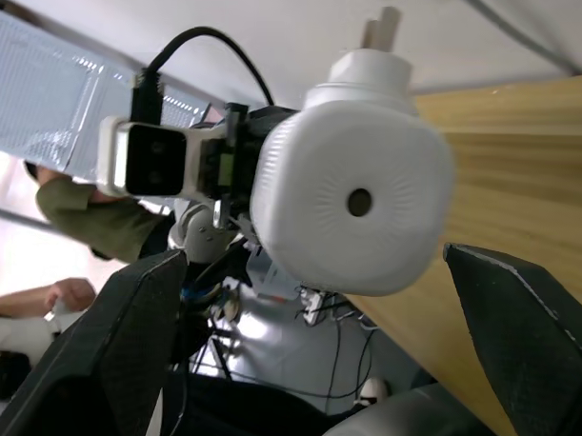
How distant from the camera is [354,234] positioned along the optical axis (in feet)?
0.33

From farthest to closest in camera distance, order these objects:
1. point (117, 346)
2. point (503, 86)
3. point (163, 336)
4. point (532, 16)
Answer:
point (503, 86)
point (532, 16)
point (163, 336)
point (117, 346)

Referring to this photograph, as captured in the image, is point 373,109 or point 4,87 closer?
point 373,109

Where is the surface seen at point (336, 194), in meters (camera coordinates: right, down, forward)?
(0.012, -0.006, 0.097)

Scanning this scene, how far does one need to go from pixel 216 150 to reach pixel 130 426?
0.540 ft

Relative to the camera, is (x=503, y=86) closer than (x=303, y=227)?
No

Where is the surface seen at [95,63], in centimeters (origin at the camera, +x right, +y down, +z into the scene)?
(-54.5, -43.2, 101.6)

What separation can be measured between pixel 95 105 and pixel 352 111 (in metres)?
1.17

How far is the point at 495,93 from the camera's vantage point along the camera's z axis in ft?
1.40

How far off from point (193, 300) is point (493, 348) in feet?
1.12

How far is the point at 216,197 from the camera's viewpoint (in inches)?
8.55

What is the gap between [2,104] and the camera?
1.03 metres

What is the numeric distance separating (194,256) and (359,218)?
27.4 centimetres

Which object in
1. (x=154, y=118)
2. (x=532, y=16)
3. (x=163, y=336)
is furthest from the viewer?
(x=532, y=16)

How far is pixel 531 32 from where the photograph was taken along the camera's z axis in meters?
0.30

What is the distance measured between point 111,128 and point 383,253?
158 millimetres

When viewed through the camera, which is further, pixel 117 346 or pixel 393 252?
pixel 393 252

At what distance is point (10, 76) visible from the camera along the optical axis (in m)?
1.00

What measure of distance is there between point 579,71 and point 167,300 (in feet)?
1.37

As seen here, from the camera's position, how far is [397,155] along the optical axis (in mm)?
95

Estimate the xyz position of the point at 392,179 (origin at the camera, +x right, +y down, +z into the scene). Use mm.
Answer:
(27, -10, 97)

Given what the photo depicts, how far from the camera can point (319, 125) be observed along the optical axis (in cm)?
9.1

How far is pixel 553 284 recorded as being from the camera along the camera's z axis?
0.07m
